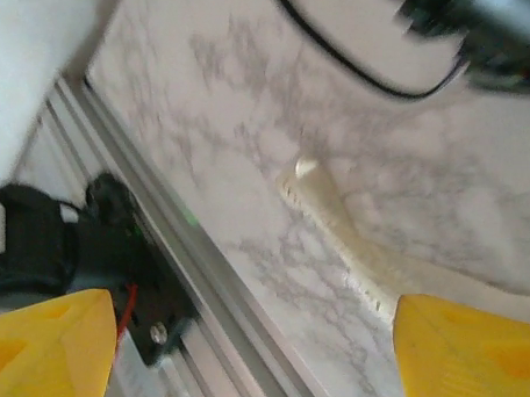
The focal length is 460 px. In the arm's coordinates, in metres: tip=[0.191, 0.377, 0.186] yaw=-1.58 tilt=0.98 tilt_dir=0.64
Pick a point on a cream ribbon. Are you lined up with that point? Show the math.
Cream ribbon: at (339, 229)
Going straight down, the gripper lands at: (504, 293)
Error right in the image ~ -0.089 m
Error up in the image ~ 0.037 m
Image right, in the arm's axes = (cos(yaw), sin(yaw)) = (cos(-1.58), sin(-1.58)) = (-0.009, -1.000)
Image up, in the arm's axes = (-sin(yaw), cos(yaw)) = (1.000, -0.009)
Move = error right * image right + error up * image up = -0.089 * (-0.009, -1.000) + 0.037 * (1.000, -0.009) = (0.038, 0.089) m
New position = tip + move = (0.191, 0.377) + (0.038, 0.089) = (0.229, 0.466) m
Length of the move = sqrt(0.038**2 + 0.089**2) = 0.097 m
Lined up (within 0.02 m)? 0.097 >= 0.02, so no
